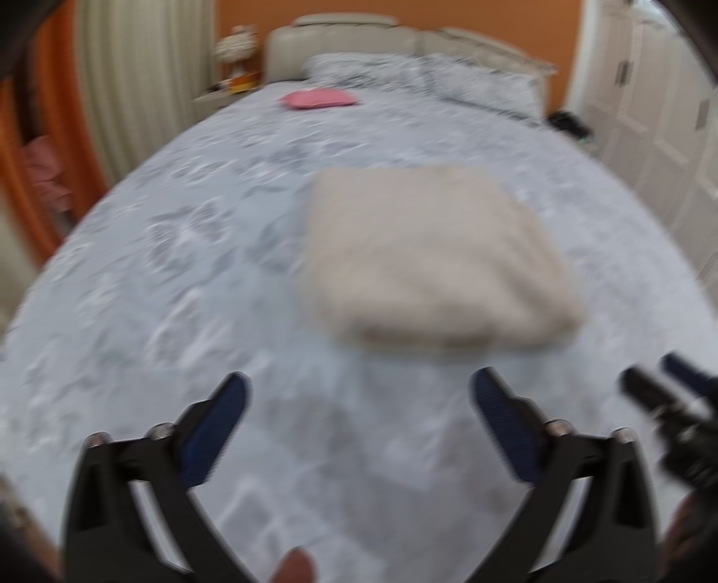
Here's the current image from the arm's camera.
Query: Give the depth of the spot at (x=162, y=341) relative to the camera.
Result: The z-distance from the camera to the spot at (x=162, y=341) is 198 mm.
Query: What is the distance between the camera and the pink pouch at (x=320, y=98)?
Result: From where the picture was taken, the pink pouch at (x=320, y=98) is about 716 mm away.
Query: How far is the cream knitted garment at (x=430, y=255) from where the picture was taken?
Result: From where the picture was taken, the cream knitted garment at (x=430, y=255) is about 176 mm away.
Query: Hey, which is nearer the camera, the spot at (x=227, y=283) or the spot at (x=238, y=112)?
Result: Between the spot at (x=238, y=112) and the spot at (x=227, y=283), the nearer to the camera turns out to be the spot at (x=227, y=283).
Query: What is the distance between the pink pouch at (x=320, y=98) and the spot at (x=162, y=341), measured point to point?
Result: Measured point to point, the pink pouch at (x=320, y=98) and the spot at (x=162, y=341) are 838 mm apart.
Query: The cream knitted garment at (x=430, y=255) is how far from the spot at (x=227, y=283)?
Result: The Euclidean distance from the spot at (x=227, y=283) to the cream knitted garment at (x=430, y=255) measures 185 mm.
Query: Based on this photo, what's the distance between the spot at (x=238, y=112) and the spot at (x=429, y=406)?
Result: Measured point to point, the spot at (x=238, y=112) and the spot at (x=429, y=406) are 964 mm apart.
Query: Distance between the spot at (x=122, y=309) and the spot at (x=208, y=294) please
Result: The straight-line distance between the spot at (x=122, y=309) and the spot at (x=208, y=294) is 110 mm.
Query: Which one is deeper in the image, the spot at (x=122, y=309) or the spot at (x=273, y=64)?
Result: Of the pair the spot at (x=273, y=64) and the spot at (x=122, y=309), the one farther out is the spot at (x=273, y=64).
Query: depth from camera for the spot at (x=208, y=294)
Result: The depth of the spot at (x=208, y=294) is 234 mm.
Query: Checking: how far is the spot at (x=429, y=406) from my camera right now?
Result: From where the picture was taken, the spot at (x=429, y=406) is about 183 mm away.
